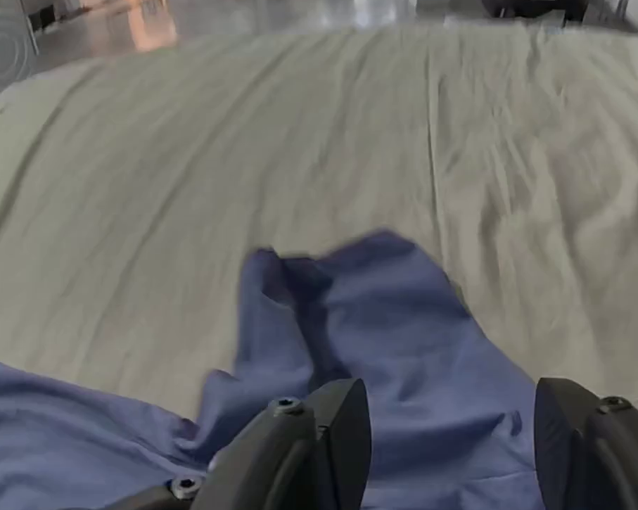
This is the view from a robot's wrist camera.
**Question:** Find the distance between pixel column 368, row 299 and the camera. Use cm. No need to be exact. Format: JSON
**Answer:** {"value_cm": 25}

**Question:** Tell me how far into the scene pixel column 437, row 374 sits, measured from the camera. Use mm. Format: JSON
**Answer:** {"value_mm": 220}

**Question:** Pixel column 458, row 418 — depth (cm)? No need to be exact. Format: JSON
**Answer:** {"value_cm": 20}

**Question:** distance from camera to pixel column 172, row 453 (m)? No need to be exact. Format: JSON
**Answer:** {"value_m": 0.22}

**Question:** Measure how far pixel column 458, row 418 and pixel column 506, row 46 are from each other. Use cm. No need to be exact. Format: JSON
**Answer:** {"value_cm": 63}

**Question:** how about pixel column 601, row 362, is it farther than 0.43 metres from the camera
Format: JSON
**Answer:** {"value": false}

